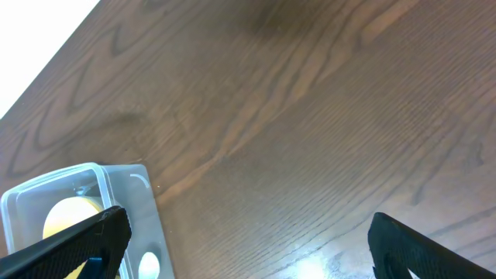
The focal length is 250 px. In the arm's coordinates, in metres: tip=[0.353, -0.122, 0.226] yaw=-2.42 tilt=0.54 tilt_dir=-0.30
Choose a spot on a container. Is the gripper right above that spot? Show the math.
Container: at (116, 184)
Going straight down, the gripper lands at: (302, 170)
Error right in the picture ≈ -0.219 m
Error up in the picture ≈ -0.018 m
Picture right, in the arm's axes = (cos(yaw), sin(yaw)) = (cos(-2.42), sin(-2.42)) = (-0.751, -0.661)
Picture up, in the arm's axes = (-sin(yaw), cos(yaw)) = (0.661, -0.751)
Move = error right × picture right + error up × picture up = -0.219 × (-0.751, -0.661) + (-0.018) × (0.661, -0.751) = (0.153, 0.158) m
Goal = tip + move = (0.353, -0.122) + (0.153, 0.158) = (0.506, 0.036) m
Length of the move = √(0.153² + 0.158²) = 0.220 m
Lined up (within 0.02 m)? 0.220 ≥ 0.02, so no
